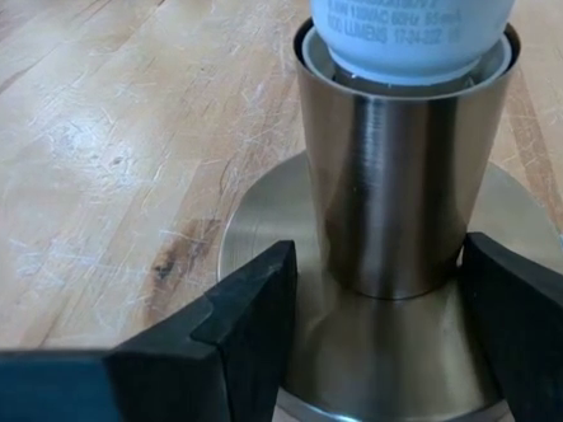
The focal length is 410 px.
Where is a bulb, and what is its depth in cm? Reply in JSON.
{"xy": [411, 19], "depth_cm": 5.6}
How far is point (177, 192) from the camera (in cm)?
14.9
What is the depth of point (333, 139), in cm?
7.4
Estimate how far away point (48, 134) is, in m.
0.18
